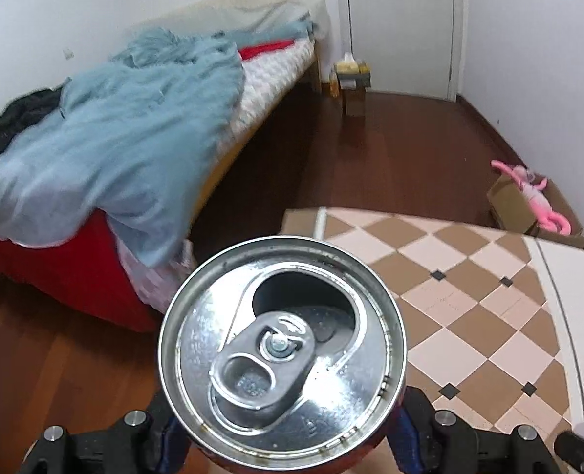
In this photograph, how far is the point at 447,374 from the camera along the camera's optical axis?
20.2cm

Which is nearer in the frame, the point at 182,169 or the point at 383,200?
the point at 182,169

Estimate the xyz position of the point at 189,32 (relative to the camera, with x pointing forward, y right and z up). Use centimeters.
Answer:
(186.4, -78.4, 164.7)

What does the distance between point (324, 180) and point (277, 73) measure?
18.18 inches

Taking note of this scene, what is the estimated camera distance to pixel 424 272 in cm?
28.1

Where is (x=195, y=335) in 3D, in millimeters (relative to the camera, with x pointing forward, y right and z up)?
(79, -28, -28)

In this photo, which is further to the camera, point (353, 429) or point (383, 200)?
point (383, 200)

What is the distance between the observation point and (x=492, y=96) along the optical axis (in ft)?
4.578

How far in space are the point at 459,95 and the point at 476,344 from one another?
8.006 feet

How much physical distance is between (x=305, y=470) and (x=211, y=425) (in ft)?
0.088

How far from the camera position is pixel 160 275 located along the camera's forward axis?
18.43 inches

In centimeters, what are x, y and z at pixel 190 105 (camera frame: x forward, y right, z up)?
(49.0, -18.2, 24.6)

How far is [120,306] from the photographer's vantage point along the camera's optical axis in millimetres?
584

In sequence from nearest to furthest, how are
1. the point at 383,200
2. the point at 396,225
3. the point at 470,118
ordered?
the point at 396,225, the point at 383,200, the point at 470,118

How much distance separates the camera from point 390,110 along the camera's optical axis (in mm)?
1801

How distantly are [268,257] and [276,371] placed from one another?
37 millimetres

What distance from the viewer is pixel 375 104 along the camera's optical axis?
1.881 meters

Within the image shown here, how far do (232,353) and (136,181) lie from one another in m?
0.372

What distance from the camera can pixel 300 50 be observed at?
4.393 ft

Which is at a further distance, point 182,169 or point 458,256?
point 182,169

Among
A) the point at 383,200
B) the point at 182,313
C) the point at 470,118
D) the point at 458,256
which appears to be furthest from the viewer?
the point at 470,118

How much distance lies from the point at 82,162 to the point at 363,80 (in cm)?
157.2

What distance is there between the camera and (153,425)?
6.5cm
